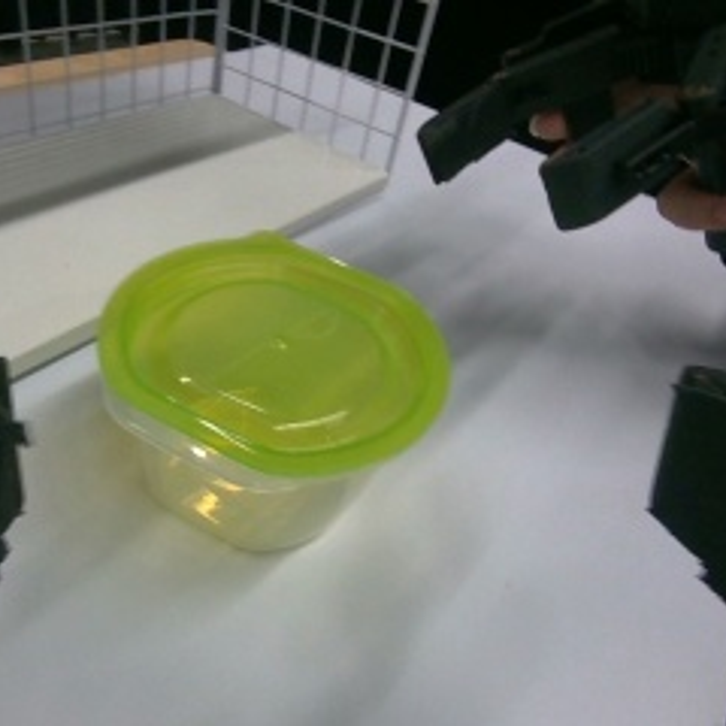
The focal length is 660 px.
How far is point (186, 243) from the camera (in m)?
0.323
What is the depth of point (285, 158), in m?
0.415
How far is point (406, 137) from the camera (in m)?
0.516
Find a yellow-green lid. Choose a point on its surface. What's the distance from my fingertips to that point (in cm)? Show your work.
Where the fingertips would meet: at (334, 375), depth ≈ 11.2 cm
Yellow-green lid: at (279, 355), depth ≈ 20.1 cm
Forward = object depth - fingertip depth = 20.1 - 11.2 = 8.9 cm
Right of the fingertips ≈ -0.9 cm
Down from the fingertips ≈ -0.4 cm
Total distance = √(forward² + right² + down²) = √(8.9² + (-0.9)² + (-0.4)²) = 9.0 cm
